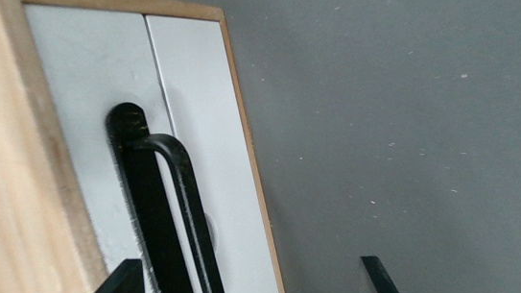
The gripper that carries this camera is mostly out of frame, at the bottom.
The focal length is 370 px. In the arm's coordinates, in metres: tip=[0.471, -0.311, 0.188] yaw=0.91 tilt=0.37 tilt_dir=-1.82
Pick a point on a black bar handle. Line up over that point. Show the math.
Black bar handle: at (173, 243)
Going straight down, the gripper lands at: (336, 160)
Gap right in the image ≈ -0.072 m
Gap up in the image ≈ -0.014 m
Image right, in the arm's axes = (cos(yaw), sin(yaw)) = (cos(0.91), sin(0.91)) = (0.614, 0.790)
Image up, in the arm's axes = (-sin(yaw), cos(yaw)) = (-0.790, 0.614)
Move = gap right × image right + gap up × image up = -0.072 × (0.614, 0.790) + (-0.014) × (-0.790, 0.614) = (-0.033, -0.065) m
Target = tip + move = (0.471, -0.311) + (-0.033, -0.065) = (0.438, -0.376) m
Length of the move = √((-0.033)² + (-0.065)²) = 0.073 m
Lined up already (within 0.02 m)? 0.073 ≥ 0.02, so no
